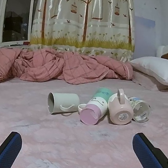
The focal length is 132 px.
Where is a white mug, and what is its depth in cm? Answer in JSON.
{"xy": [64, 102], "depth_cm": 48.7}
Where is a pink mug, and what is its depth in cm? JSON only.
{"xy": [120, 110], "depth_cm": 41.2}
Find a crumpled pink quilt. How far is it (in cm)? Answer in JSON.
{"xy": [46, 67], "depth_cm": 110.3}
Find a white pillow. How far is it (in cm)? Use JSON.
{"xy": [162, 70], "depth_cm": 88.3}
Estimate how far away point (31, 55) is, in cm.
117.1
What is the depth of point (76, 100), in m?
0.517
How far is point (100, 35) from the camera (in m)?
1.355
